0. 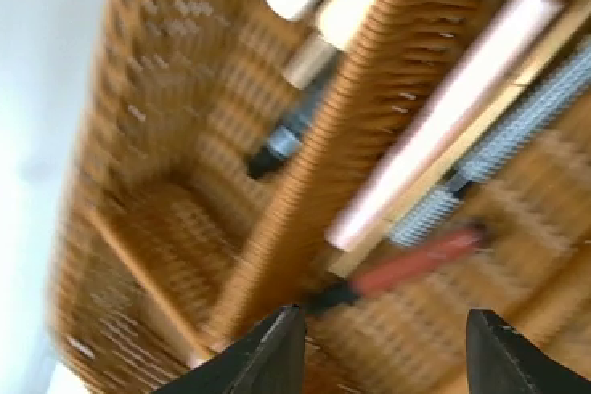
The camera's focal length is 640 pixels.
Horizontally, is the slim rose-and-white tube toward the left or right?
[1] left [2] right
2
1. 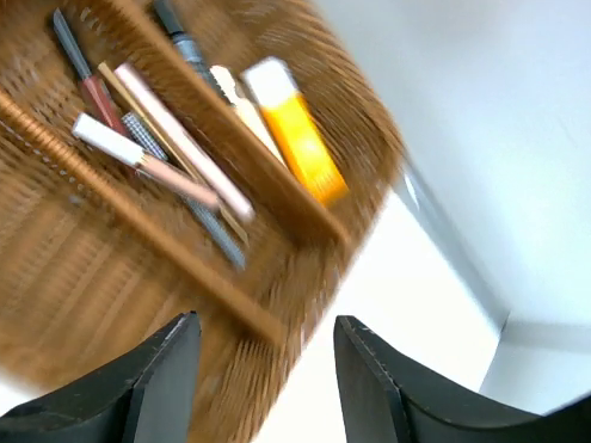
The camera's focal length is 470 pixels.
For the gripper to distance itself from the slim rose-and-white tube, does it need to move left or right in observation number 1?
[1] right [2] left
1
